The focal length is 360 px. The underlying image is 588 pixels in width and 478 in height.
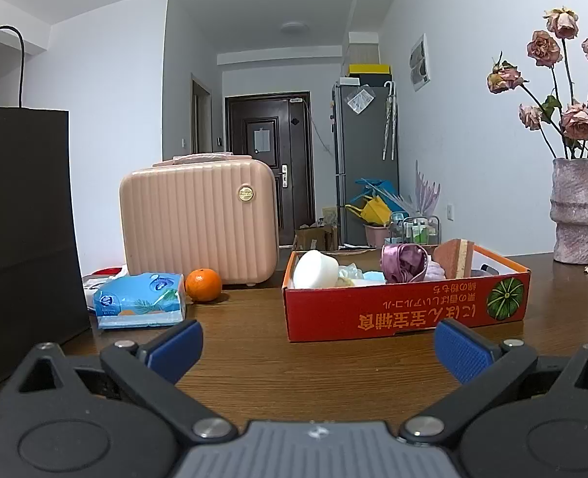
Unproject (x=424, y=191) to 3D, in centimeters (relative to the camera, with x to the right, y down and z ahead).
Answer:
(91.0, -33.2, 241.6)

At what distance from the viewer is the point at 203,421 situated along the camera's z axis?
0.206 feet

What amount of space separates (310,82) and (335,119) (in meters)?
1.810

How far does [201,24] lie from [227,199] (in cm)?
358.6

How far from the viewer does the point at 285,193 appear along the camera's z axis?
489.1 cm

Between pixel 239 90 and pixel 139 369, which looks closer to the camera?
pixel 139 369

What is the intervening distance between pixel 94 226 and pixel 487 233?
2.934 metres

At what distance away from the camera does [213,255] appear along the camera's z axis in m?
0.656

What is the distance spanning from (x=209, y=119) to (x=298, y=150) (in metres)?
1.303

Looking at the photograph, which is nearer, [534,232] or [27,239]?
[27,239]

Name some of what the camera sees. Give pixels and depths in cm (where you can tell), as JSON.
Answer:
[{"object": "red cardboard box", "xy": [400, 314], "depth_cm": 41.7}, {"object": "tall black paper bag", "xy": [1, 238]}, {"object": "orange", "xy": [203, 284], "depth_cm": 58.8}, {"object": "brown-and-tan sponge", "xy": [456, 258], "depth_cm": 47.6}, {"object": "pink case", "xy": [198, 219], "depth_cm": 64.5}, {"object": "blue tissue pack", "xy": [140, 302], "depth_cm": 47.5}]

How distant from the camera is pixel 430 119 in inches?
85.69

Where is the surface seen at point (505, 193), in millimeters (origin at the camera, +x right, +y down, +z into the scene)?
(872, -188, 1322)

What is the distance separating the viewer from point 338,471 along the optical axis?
4.8 cm

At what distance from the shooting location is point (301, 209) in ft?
16.143

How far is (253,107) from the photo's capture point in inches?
185.06

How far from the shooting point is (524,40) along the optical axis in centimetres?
97.3

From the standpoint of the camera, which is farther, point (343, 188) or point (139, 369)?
point (343, 188)
